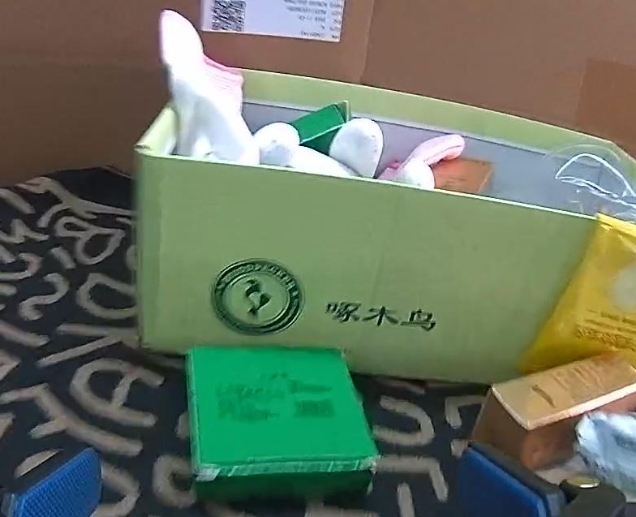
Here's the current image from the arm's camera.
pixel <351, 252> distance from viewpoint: 22.5 centimeters
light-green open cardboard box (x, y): <368, 270>
